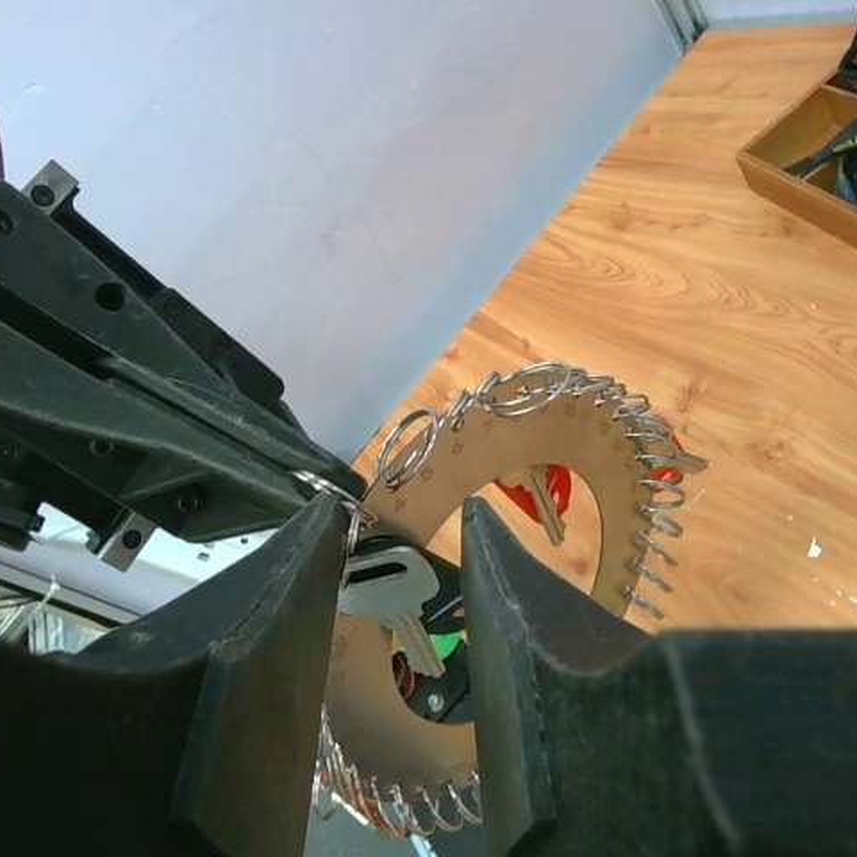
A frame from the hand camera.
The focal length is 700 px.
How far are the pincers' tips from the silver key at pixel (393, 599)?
3.1 centimeters.

